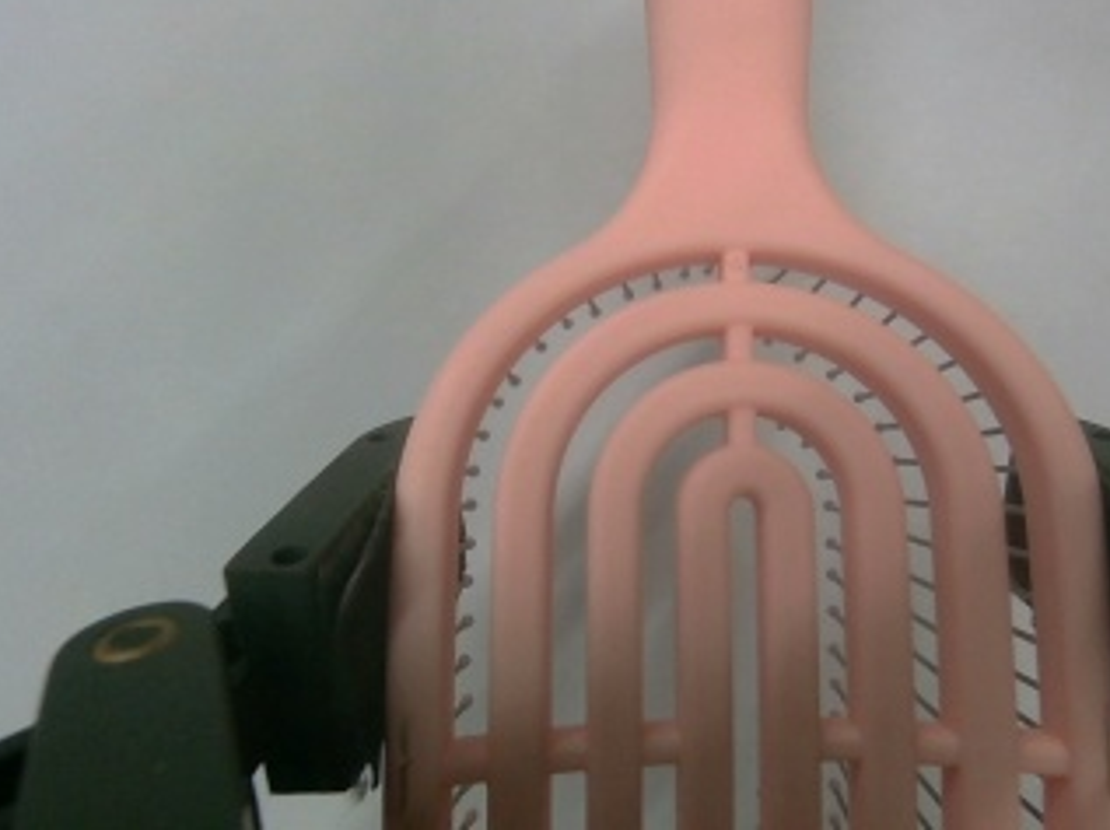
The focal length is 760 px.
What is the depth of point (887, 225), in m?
0.169
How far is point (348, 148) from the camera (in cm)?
16.6
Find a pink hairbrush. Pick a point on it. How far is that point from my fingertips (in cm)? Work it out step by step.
Where the fingertips would meet: pixel (724, 460), depth ≈ 11.4 cm
Pink hairbrush: pixel (733, 271), depth ≈ 7.7 cm
Forward = object depth − fingertip depth = 7.7 − 11.4 = -3.7 cm
Right of the fingertips ≈ -0.2 cm
Down from the fingertips ≈ -2.2 cm
Distance = √(forward² + right² + down²) = √((-3.7)² + (-0.2)² + (-2.2)²) = 4.3 cm
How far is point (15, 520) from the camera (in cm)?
15.0
